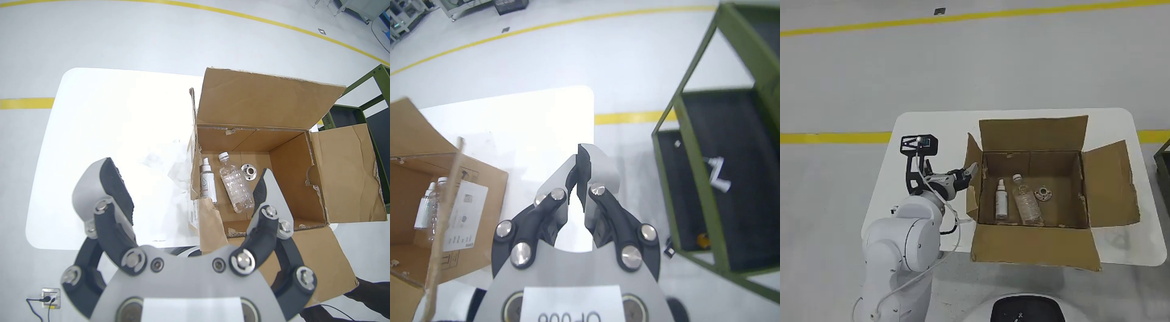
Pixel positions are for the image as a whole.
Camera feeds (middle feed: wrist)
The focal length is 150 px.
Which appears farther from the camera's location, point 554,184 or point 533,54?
point 533,54

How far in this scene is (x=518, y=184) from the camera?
0.408 meters

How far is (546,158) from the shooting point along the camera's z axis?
1.372 ft

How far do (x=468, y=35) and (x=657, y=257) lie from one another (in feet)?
10.453

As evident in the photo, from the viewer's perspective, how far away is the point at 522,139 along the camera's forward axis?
457 millimetres

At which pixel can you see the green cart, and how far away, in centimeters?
(695, 158), 49.5 centimeters

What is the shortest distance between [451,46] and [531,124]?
281.9 centimetres

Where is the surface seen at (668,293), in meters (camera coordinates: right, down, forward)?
(0.472, 0.726, 0.709)

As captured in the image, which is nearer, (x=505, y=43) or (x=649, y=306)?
(x=649, y=306)

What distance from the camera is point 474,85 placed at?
1573 millimetres

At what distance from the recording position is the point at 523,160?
0.431 metres

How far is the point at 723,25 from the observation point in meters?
0.298

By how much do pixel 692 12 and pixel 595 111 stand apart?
163.9cm

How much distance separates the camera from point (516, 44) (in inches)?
66.66

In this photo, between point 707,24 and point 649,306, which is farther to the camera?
point 707,24

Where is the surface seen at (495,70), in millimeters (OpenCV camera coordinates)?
(-940, -970, 1596)

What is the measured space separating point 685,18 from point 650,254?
7.385 feet

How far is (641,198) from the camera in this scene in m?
0.882
